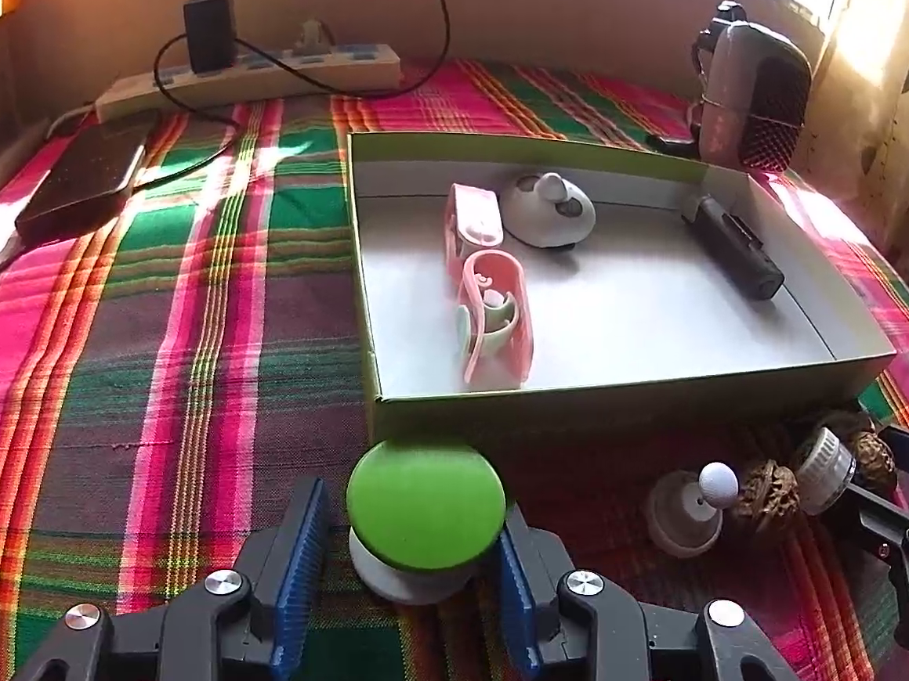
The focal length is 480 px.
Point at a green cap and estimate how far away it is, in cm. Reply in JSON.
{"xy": [425, 506], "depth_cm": 9.6}
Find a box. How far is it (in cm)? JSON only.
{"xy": [643, 336], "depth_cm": 17.3}
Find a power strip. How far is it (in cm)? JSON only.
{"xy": [352, 67], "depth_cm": 32.2}
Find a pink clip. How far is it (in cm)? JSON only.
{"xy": [490, 286], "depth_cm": 16.3}
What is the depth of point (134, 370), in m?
0.15
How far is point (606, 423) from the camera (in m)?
0.13
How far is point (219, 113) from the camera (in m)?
0.31
